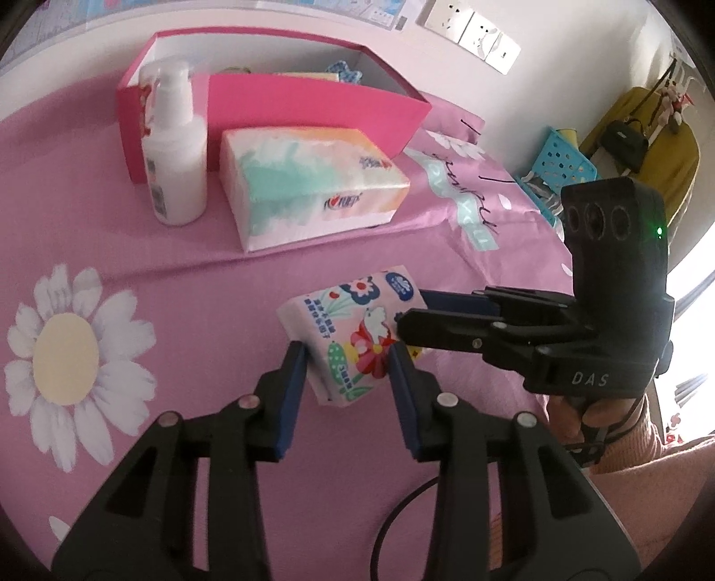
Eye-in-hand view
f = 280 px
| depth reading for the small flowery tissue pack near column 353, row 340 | 11.8 centimeters |
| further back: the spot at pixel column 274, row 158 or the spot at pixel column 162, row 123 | the spot at pixel column 274, row 158 |
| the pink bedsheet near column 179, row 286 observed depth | 14.8 centimeters |
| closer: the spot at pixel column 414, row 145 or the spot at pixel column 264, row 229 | the spot at pixel column 264, row 229 |
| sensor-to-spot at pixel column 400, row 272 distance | 14.8 centimeters |
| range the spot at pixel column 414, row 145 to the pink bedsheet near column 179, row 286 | 35.9 centimeters |
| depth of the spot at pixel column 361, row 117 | 21.9 centimeters |
